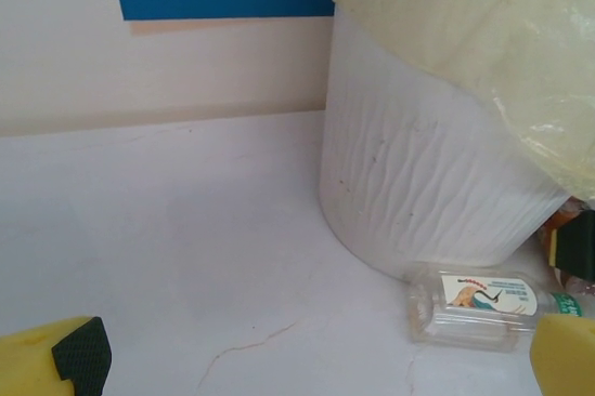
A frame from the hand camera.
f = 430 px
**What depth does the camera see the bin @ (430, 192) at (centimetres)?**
29.7 centimetres.

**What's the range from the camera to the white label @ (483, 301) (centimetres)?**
33.4 centimetres.

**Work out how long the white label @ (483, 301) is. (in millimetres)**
77 millimetres.

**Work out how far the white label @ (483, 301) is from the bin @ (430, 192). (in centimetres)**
10.9 centimetres.

